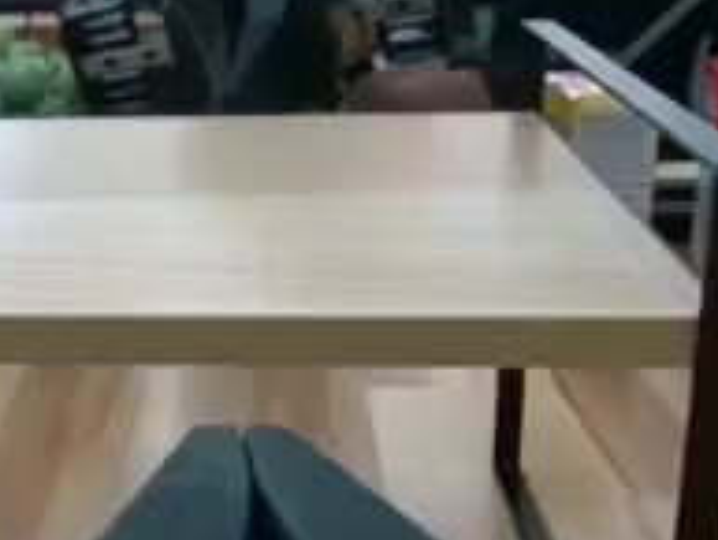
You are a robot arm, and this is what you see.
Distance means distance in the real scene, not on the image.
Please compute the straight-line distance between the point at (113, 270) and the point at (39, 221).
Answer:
49 millimeters
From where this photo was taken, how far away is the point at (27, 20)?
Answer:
1700 millimeters
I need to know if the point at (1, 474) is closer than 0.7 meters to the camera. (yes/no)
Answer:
yes
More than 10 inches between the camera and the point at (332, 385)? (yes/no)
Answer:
yes
